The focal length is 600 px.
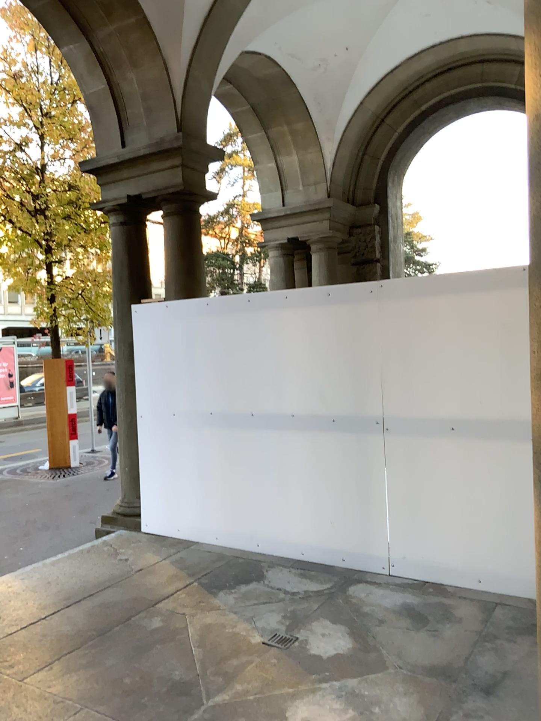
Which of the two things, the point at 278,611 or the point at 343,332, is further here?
the point at 343,332

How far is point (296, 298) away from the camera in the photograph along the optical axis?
461 centimetres

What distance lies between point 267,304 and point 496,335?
174 centimetres

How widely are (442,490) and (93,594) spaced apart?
8.15 feet

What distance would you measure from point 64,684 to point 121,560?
1735 millimetres

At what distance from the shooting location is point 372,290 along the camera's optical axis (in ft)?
14.1

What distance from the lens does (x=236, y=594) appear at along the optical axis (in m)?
4.01

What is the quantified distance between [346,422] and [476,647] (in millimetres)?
1720

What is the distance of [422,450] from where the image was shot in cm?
414

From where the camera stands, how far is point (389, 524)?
4270 millimetres

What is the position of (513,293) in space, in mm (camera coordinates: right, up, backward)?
(1539, 377, -3789)

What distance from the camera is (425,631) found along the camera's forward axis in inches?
133

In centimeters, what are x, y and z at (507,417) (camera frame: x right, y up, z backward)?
(153, -41, -385)

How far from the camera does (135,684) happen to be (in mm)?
2969

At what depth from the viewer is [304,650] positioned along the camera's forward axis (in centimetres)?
322

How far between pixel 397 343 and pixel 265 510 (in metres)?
1.73

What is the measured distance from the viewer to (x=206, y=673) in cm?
304

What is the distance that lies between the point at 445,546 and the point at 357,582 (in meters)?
0.64

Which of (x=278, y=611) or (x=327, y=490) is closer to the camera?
(x=278, y=611)

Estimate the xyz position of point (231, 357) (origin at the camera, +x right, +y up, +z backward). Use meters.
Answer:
(-0.32, -0.04, -4.95)
